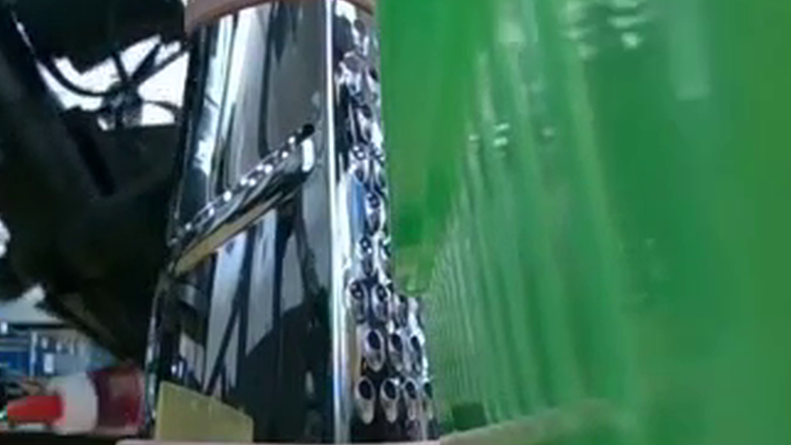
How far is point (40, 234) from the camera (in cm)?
37.6
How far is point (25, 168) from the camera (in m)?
0.37
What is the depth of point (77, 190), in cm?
38.3
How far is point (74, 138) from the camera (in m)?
0.39
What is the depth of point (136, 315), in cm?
40.7
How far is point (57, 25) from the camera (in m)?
0.36
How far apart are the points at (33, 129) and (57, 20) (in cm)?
5.0
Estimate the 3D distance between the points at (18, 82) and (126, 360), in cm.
14.6
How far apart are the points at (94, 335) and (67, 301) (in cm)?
3.8
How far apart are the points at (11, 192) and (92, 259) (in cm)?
8.1
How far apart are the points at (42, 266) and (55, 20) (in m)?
0.12
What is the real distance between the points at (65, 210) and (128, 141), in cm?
5.1
